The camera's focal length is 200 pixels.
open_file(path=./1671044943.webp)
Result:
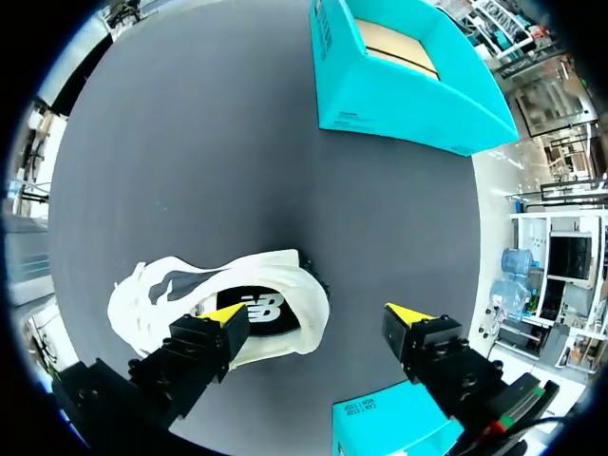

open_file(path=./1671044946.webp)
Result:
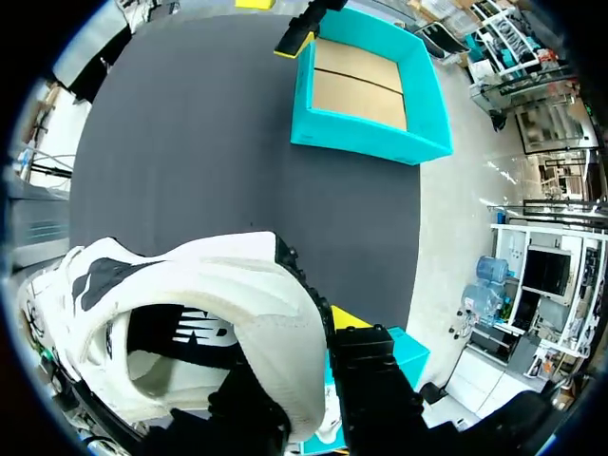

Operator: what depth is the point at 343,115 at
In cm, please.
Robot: 24.3 centimetres
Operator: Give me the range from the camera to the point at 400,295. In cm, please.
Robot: 46.3 centimetres
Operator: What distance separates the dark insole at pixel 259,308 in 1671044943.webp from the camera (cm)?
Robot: 18.4 centimetres
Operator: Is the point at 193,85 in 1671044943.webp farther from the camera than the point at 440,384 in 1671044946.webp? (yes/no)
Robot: no
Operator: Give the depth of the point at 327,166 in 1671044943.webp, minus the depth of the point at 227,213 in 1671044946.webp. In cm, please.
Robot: -10.4 centimetres
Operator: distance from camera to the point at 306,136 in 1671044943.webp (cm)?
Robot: 23.3 centimetres
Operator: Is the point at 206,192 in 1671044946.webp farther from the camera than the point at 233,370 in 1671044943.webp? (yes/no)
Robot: yes
